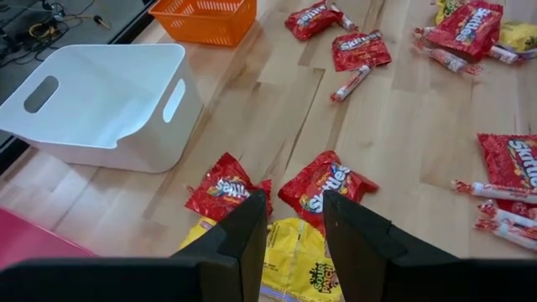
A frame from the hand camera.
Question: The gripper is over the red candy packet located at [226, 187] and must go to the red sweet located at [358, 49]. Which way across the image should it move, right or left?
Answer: right

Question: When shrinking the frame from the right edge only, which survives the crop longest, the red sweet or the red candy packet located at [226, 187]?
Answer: the red candy packet

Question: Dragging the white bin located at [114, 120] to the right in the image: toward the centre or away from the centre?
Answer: toward the centre

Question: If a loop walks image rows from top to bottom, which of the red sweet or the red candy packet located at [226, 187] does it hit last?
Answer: the red candy packet

